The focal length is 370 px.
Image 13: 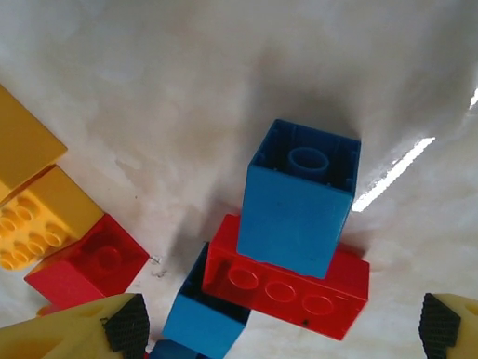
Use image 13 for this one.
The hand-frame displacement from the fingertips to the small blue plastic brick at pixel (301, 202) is 0.2 inches right, 0.7 inches up and 1.0 inches forward.
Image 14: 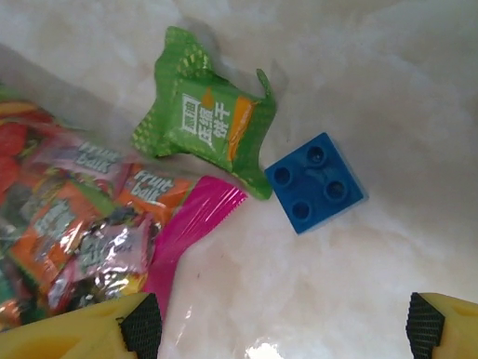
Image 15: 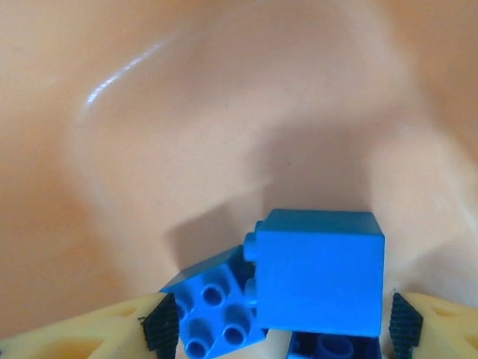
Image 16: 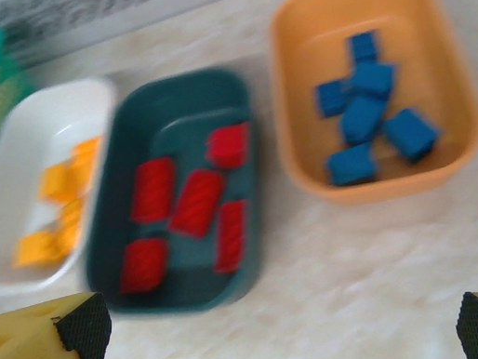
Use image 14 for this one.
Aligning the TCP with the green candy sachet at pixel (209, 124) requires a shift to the left.
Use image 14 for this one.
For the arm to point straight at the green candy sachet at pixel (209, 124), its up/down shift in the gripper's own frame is 0.8 inches up.
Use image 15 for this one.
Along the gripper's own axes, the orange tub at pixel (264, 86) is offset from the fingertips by 0.3 inches left, 1.7 inches up and 2.6 inches forward.
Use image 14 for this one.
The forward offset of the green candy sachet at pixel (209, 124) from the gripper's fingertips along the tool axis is 3.6 inches.
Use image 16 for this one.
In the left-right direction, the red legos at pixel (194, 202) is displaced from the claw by 3.5 inches left.
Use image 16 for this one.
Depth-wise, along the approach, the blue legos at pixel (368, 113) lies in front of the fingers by 10.5 inches.
